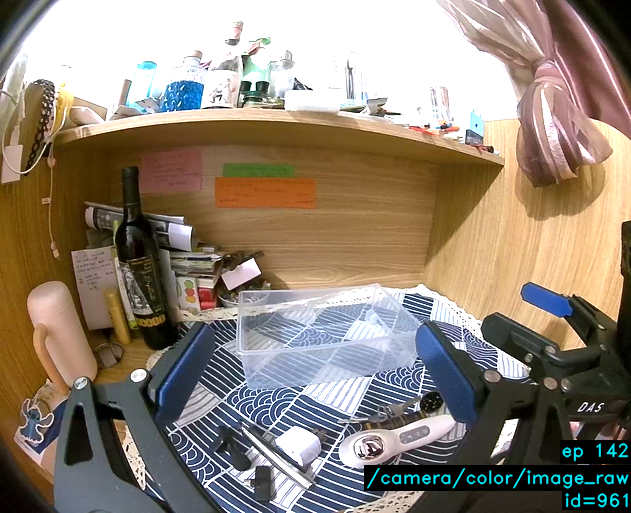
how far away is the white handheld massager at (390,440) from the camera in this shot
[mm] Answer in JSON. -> {"answer_mm": 182}
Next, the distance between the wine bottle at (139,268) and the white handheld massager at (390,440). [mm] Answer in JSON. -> {"answer_mm": 371}
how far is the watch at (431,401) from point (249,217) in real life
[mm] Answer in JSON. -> {"answer_mm": 449}
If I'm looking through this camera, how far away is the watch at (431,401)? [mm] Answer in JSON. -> {"answer_mm": 242}
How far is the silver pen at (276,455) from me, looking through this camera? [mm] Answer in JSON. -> {"answer_mm": 173}
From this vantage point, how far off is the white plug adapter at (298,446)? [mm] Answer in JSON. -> {"answer_mm": 173}
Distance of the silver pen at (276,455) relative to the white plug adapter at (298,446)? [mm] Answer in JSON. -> {"answer_mm": 28}
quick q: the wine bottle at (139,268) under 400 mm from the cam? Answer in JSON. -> {"answer": true}
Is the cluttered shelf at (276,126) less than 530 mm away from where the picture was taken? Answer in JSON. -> {"answer": true}
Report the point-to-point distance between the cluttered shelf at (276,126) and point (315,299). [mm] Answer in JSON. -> {"answer_mm": 294}
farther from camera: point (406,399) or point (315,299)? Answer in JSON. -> {"answer": "point (315,299)"}
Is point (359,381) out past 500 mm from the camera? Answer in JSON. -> {"answer": false}
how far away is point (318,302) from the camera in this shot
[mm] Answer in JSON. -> {"answer_mm": 440}
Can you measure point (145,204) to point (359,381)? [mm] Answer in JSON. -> {"answer_mm": 510}
